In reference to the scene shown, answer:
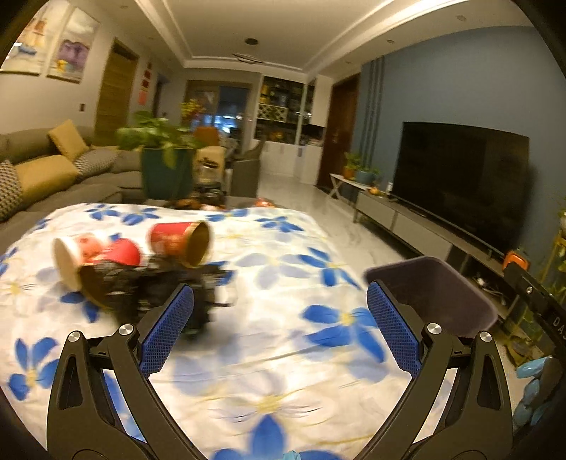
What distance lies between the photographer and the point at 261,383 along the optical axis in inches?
5.49

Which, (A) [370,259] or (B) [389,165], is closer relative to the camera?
(A) [370,259]

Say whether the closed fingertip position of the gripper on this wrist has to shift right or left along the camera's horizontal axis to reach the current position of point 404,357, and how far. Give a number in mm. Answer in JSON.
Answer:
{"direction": "right", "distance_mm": 47}

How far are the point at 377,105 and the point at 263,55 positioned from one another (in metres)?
2.521

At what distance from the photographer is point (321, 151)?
4225mm

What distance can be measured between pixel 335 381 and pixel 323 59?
4.363 metres

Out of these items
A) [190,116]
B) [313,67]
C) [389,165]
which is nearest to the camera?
[389,165]

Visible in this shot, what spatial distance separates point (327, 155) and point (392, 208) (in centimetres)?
253.4

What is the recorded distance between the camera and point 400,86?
1.885 m

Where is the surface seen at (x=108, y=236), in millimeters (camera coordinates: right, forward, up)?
(-309, 294, -17)

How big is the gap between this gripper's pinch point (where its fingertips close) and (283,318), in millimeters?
92

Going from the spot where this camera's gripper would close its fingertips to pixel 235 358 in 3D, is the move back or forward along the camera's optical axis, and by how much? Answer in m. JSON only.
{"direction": "forward", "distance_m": 0.029}

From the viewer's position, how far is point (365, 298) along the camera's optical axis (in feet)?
0.834

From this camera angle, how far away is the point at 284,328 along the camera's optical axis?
19.2 cm

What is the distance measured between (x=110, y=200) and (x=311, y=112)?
3964 millimetres

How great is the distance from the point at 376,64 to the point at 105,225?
11.474ft

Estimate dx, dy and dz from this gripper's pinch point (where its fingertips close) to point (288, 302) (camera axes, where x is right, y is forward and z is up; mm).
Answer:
(8, 95, -47)

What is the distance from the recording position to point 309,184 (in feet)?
14.102

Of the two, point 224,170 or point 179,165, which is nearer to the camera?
point 179,165

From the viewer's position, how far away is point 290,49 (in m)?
2.866

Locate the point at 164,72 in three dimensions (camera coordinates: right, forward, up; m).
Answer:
(-2.430, 3.125, 3.214)

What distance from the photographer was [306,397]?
130mm

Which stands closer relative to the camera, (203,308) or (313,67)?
(203,308)

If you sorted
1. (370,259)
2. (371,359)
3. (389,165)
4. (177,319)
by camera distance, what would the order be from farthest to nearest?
(389,165) → (370,259) → (371,359) → (177,319)

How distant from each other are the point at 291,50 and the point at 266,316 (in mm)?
4216

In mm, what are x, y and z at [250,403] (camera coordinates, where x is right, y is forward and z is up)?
(-23, 123, -135)

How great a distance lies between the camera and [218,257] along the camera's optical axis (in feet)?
0.973
